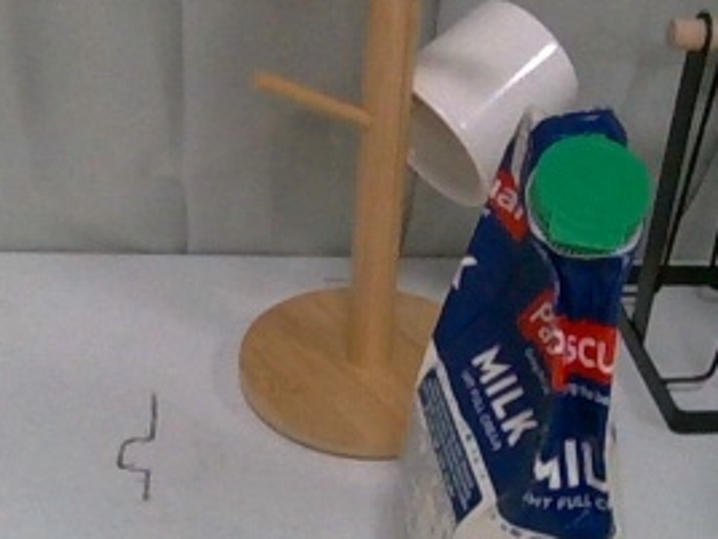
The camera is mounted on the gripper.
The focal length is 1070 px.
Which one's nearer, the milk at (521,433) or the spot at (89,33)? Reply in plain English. The milk at (521,433) sits closer.
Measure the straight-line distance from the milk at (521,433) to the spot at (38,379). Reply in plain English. 0.285m
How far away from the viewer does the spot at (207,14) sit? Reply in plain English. Close to 0.511m.
